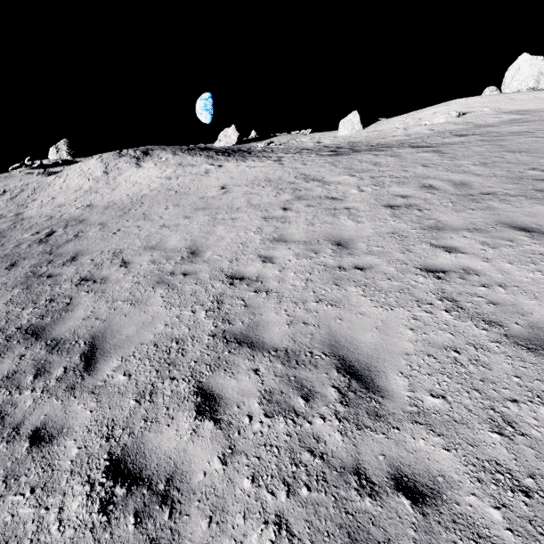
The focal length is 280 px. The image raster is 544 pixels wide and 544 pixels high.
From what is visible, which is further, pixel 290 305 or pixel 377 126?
pixel 377 126

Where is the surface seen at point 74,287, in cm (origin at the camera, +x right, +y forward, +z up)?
(-494, 706, -38)

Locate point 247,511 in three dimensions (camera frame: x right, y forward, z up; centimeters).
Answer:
(-22, 253, -212)

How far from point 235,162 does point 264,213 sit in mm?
14946

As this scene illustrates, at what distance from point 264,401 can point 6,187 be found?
2865cm

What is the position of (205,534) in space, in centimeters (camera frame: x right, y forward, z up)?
(-57, 242, -222)

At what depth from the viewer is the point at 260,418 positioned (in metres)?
3.32

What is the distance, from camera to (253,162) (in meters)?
22.3

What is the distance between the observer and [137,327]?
5222 mm

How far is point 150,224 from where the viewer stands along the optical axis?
11417 millimetres

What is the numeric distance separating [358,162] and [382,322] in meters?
14.0

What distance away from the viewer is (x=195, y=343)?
4.64 meters

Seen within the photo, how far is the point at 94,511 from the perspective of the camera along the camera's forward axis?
265 cm

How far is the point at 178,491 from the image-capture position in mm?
2734

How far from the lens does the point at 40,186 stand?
2240cm

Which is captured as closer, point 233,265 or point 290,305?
point 290,305

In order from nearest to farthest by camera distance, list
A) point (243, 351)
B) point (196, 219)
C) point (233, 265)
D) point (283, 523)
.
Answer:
point (283, 523)
point (243, 351)
point (233, 265)
point (196, 219)

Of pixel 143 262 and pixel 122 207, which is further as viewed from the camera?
pixel 122 207

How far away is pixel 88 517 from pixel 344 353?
10.8 feet

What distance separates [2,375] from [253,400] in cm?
411

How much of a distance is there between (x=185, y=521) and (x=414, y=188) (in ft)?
36.8

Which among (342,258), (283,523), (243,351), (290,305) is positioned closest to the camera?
(283,523)

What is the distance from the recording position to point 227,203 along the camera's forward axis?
1277cm
